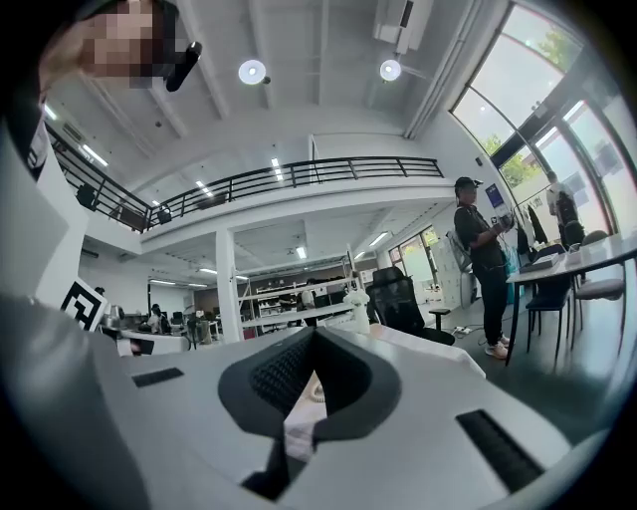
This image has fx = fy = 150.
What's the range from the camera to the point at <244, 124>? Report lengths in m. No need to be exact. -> 3.1 m
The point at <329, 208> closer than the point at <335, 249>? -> yes
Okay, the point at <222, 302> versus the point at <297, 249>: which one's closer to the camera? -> the point at <222, 302>
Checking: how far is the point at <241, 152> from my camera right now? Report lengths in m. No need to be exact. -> 4.3 m
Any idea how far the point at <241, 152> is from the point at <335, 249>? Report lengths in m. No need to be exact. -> 4.9 m
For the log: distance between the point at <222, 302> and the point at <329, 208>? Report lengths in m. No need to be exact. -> 2.3 m
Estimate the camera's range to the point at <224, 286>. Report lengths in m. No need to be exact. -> 2.1 m
